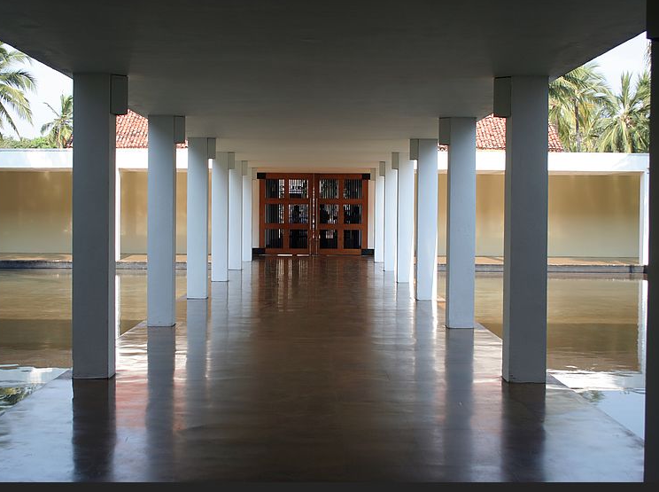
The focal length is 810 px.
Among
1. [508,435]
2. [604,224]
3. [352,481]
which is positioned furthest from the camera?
[604,224]

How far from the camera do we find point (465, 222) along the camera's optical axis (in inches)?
523

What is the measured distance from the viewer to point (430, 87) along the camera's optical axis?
10102 millimetres

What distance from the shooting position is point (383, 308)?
15.4 meters

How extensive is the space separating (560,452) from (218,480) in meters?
2.65

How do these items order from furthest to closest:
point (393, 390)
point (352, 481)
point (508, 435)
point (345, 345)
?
point (345, 345)
point (393, 390)
point (508, 435)
point (352, 481)

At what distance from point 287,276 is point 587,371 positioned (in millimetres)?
13362

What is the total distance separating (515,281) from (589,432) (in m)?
2.65

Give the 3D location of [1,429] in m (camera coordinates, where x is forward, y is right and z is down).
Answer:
(6.76, -2.77, 1.55)

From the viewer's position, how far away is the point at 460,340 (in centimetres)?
1176

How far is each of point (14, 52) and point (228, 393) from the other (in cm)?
3264

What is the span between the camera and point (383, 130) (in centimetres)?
1539

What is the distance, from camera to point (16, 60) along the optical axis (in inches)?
1433

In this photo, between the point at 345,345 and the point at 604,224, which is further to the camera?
the point at 604,224

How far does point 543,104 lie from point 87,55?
16.4 feet

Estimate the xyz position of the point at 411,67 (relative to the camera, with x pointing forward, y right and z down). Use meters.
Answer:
(8.73, 0.88, -1.90)

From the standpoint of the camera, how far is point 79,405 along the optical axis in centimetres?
767

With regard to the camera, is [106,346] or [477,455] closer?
[477,455]

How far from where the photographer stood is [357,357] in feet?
33.5

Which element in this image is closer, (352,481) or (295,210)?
(352,481)

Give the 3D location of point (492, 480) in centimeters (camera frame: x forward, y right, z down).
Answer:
(554, 110, 160)

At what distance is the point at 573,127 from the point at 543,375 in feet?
113

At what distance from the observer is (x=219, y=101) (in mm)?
11488
